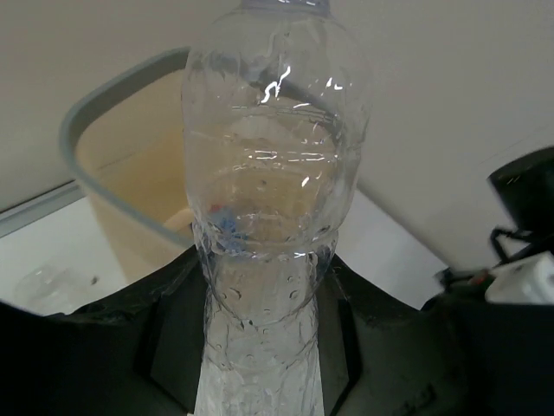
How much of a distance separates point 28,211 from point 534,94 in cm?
78.5

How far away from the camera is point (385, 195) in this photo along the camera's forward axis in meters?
0.738

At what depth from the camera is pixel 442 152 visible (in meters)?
0.602

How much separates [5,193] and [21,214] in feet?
0.132

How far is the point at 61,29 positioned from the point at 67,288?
34.6 centimetres

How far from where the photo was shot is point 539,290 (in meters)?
0.189

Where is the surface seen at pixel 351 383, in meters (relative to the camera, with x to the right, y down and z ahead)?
(0.015, 0.036, 0.071)

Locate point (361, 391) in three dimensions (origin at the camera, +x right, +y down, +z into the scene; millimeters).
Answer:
(17, 35, 67)

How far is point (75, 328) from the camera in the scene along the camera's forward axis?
4.7 cm

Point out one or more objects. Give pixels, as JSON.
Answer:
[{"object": "bottle", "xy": [268, 173]}]

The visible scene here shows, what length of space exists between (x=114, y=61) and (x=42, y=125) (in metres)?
0.139

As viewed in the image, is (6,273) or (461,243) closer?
(6,273)

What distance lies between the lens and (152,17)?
1.604ft

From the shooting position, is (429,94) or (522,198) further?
(429,94)

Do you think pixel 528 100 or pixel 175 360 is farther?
pixel 528 100

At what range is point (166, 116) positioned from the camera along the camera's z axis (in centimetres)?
42.5

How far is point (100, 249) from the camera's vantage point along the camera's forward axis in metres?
0.541

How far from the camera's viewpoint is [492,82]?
49.8cm
